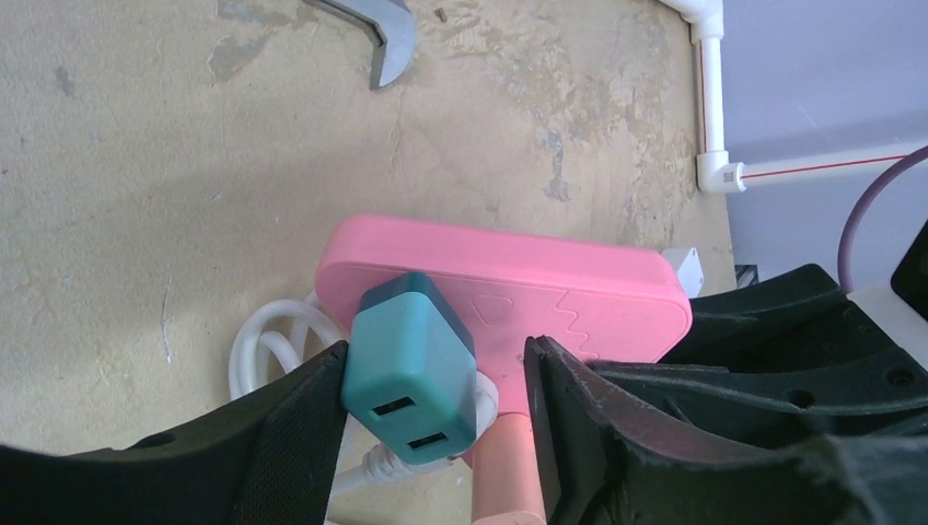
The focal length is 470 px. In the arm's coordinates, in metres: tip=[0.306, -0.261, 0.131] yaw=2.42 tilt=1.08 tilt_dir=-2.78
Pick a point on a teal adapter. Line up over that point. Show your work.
Teal adapter: pixel (410, 366)
Going straight down, the gripper lands at: (446, 343)
Gap right in the image ≈ -0.024 m
Gap up in the image ≈ -0.003 m
Image right, in the arm's axes = (cos(yaw), sin(yaw)) = (cos(2.42), sin(2.42)) = (-0.751, 0.661)
Image up, in the arm's axes = (-sin(yaw), cos(yaw)) = (-0.661, -0.751)
Move = gap right * image right + gap up * image up = -0.024 * (-0.751, 0.661) + (-0.003) * (-0.661, -0.751) = (0.020, -0.014) m
New position = tip + move = (0.306, -0.261) + (0.020, -0.014) = (0.326, -0.275) m
Distance to move = sqrt(0.020^2 + (-0.014)^2) = 0.024 m
Lined up before the move (within 0.02 m)? 0.024 >= 0.02, so no
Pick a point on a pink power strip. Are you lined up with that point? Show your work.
Pink power strip: pixel (588, 294)
Going straight down, the gripper lands at: (446, 343)
Gap right in the image ≈ 0.039 m
Gap up in the image ≈ 0.016 m
Image right, in the arm's axes = (cos(yaw), sin(yaw)) = (cos(2.42), sin(2.42)) = (-0.751, 0.661)
Image up, in the arm's axes = (-sin(yaw), cos(yaw)) = (-0.661, -0.751)
Move = gap right * image right + gap up * image up = 0.039 * (-0.751, 0.661) + 0.016 * (-0.661, -0.751) = (-0.040, 0.014) m
New position = tip + move = (0.306, -0.261) + (-0.040, 0.014) = (0.266, -0.247) m
Distance to move = sqrt((-0.040)^2 + 0.014^2) = 0.042 m
Lined up (within 0.02 m)? 0.042 >= 0.02, so no
